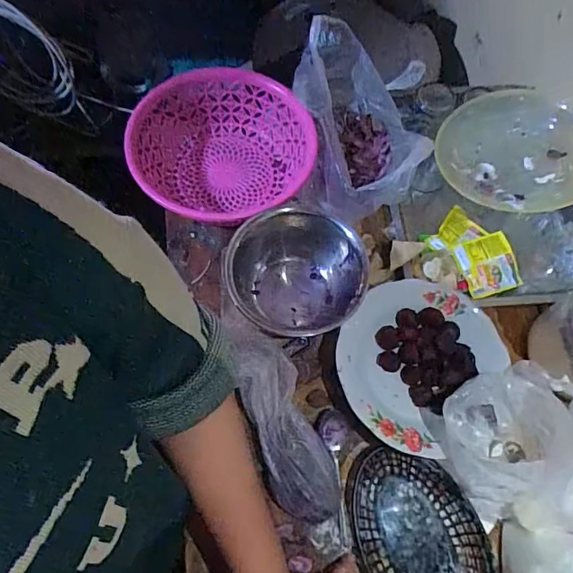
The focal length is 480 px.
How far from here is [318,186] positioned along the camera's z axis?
0.706 m

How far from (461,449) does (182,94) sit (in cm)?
62.9

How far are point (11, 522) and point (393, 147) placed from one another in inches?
25.78

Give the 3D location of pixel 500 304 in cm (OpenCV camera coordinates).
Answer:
(29.8, 2.6, 67.1)

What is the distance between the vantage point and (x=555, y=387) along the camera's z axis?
0.523 meters

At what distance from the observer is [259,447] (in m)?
0.547

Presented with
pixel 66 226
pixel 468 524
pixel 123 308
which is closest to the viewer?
pixel 66 226

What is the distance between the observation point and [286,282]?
0.680m

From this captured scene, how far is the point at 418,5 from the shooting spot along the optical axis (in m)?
1.190

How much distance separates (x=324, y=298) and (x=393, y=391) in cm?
16.2

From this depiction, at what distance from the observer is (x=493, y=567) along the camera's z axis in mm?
523

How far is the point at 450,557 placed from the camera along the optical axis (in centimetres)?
55.6

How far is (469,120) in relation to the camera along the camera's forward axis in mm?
711

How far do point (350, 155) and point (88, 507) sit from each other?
0.593 m

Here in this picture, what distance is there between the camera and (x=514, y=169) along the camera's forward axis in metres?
0.682

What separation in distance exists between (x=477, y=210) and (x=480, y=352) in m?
0.256

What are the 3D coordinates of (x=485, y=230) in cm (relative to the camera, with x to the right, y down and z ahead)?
(30.0, -8.5, 72.7)

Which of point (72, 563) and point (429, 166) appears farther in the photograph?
point (429, 166)

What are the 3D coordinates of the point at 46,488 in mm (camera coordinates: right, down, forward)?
(-119, 100, 239)

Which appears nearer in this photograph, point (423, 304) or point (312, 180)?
point (423, 304)

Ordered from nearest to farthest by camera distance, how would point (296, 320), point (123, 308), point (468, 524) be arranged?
point (123, 308) → point (468, 524) → point (296, 320)

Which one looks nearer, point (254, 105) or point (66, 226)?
point (66, 226)

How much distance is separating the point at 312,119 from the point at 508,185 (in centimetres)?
29.4
